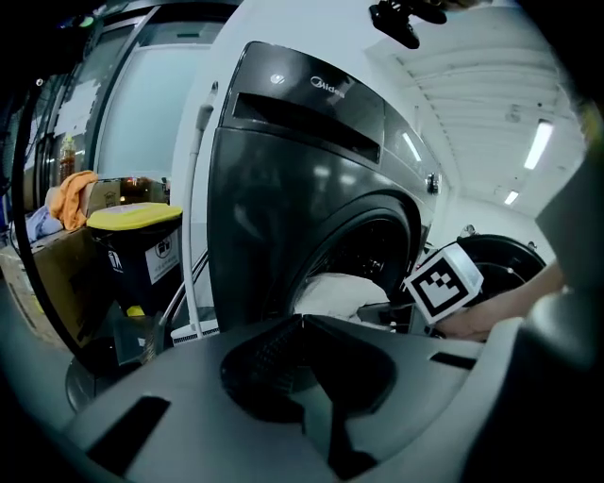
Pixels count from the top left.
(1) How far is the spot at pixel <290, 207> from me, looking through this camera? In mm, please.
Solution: 147 mm
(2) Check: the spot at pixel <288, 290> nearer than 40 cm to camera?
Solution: yes
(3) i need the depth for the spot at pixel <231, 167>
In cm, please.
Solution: 11.4 cm
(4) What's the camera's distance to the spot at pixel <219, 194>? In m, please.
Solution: 0.119 m
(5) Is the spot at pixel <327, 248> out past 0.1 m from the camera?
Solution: yes
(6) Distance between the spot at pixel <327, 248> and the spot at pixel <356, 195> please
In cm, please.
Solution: 8.3 cm
